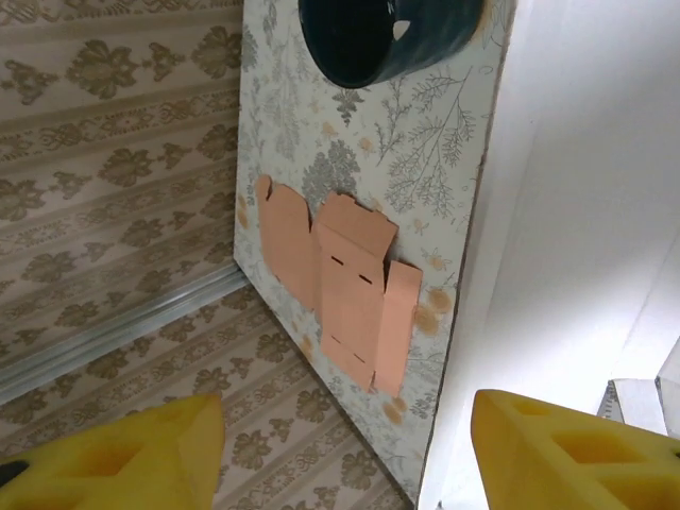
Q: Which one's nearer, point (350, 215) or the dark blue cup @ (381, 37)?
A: the dark blue cup @ (381, 37)
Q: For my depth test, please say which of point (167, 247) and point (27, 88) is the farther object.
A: point (167, 247)
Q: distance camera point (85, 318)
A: about 72.7 cm
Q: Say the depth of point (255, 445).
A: about 73.6 cm
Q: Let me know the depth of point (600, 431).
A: about 7.1 cm
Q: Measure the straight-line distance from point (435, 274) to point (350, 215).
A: about 11.3 cm
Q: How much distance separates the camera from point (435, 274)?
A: about 40.5 cm
